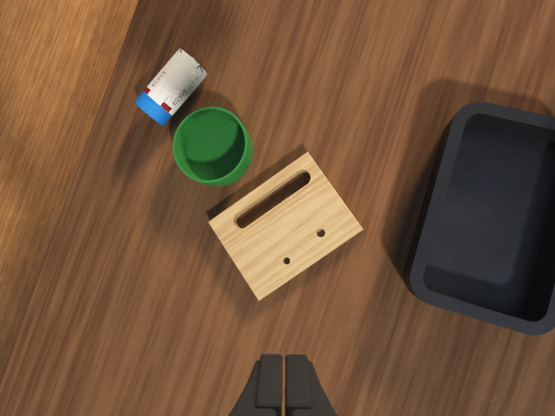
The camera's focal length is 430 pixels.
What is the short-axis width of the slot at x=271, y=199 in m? 0.011
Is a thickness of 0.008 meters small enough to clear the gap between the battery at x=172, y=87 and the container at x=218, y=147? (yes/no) Yes.
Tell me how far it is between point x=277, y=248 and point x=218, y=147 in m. 0.085
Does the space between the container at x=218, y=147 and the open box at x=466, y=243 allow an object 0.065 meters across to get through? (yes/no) Yes.
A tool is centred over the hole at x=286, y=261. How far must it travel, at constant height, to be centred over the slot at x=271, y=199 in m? 0.043
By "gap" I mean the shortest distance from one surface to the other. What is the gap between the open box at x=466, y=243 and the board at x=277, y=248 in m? 0.032
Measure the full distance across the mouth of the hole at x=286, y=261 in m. 0.005
